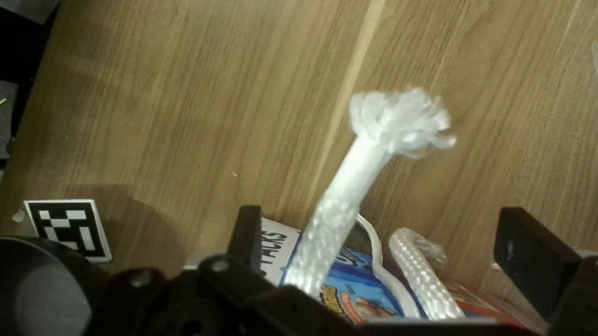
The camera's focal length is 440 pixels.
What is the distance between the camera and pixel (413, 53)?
39.0 cm

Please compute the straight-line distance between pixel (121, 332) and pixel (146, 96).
35.8 cm

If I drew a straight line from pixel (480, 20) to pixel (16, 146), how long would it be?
45.3 cm

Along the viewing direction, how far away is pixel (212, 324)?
11.5 cm

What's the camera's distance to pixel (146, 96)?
41.6 cm

